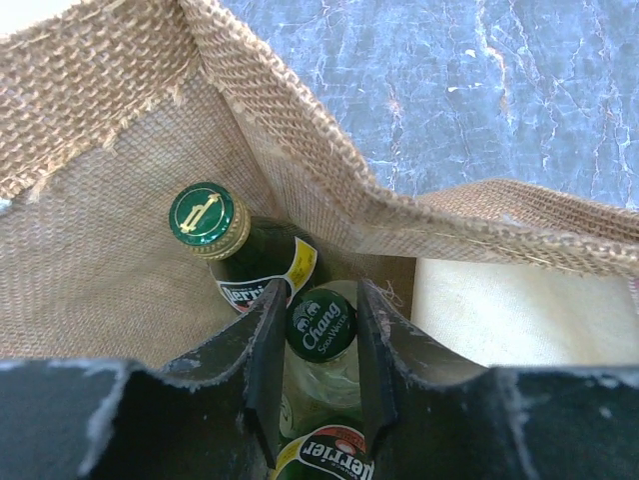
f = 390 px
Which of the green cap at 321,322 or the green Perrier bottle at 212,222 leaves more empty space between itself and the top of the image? The green cap
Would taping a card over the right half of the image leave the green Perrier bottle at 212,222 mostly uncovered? Yes
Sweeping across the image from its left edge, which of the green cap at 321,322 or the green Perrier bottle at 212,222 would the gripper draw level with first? The green Perrier bottle
